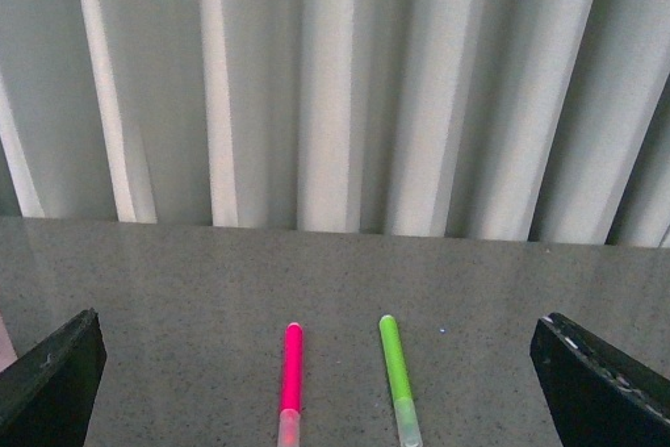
### After a horizontal mirror of the image, is the pink pen seen at <293, 354> found to the left or right of the green marker seen at <398, 377>? Answer in JSON.
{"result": "right"}

### If this camera image were flipped horizontally twice, which side of the green marker seen at <398, 377> would the pink pen seen at <293, 354> be on: left or right? Answer in JSON.
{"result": "left"}

